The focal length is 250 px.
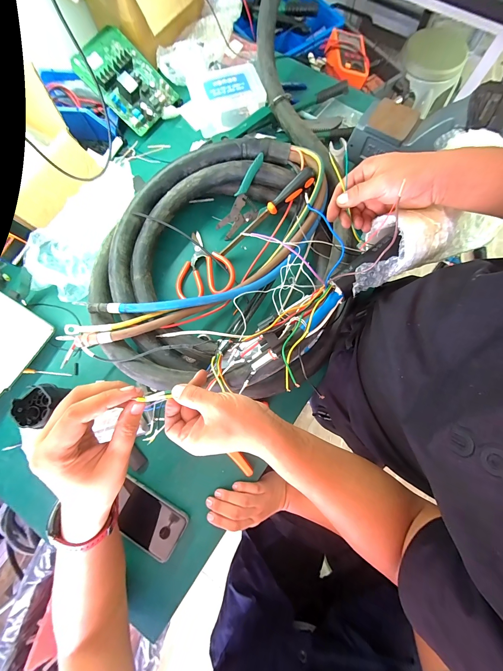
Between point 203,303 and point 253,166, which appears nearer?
point 203,303

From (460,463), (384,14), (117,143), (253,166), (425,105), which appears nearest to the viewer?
(460,463)

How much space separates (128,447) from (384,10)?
9.163 ft

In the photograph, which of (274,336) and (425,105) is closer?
(274,336)

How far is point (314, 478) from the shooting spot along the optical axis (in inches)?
10.49

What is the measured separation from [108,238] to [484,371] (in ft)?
2.107

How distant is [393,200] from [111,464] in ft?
1.447

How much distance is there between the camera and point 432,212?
0.336m

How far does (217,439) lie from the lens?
0.843 ft

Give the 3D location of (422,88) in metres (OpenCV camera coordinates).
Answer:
(0.838, -1.207, 1.240)

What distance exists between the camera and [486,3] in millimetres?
738

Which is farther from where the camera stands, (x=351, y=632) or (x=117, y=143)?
(x=117, y=143)

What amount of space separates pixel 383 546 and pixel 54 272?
0.661m

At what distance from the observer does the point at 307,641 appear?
489mm

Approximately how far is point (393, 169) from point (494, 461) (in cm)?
31.1

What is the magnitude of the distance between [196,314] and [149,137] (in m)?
0.518

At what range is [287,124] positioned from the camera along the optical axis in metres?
0.576

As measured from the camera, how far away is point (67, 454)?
0.220 m

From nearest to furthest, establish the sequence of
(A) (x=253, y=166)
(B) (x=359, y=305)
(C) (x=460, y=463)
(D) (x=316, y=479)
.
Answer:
(C) (x=460, y=463) < (D) (x=316, y=479) < (B) (x=359, y=305) < (A) (x=253, y=166)

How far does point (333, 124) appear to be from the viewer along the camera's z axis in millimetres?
610

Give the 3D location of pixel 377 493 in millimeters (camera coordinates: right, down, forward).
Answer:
(134, 167, 268)

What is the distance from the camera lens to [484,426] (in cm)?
17.1

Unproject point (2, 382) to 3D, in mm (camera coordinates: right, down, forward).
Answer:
(-495, 94, 504)
